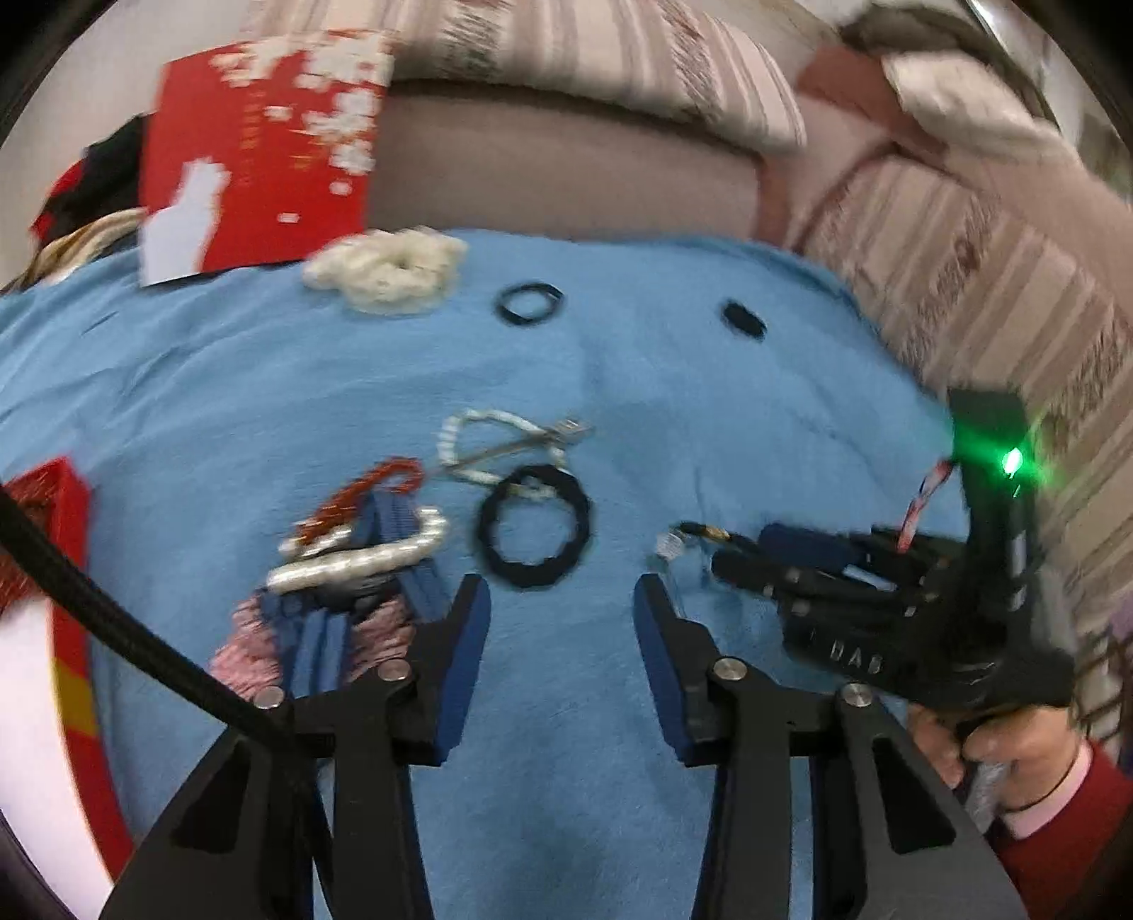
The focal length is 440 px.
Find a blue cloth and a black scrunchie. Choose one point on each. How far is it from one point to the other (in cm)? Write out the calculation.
Blue cloth: at (210, 410), depth ≈ 18.6 cm
Black scrunchie: at (517, 573), depth ≈ 18.3 cm
Offset across the image ≈ 19.8 cm
Depth offset = 18.6 - 18.3 = 0.3 cm
Distance = √(offset across the image² + depth offset²) = √(19.8² + 0.3²) = 19.8 cm
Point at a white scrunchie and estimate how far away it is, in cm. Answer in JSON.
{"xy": [387, 272], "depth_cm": 27.1}
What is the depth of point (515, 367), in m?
0.262
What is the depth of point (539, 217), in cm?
45.0
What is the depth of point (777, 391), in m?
0.322
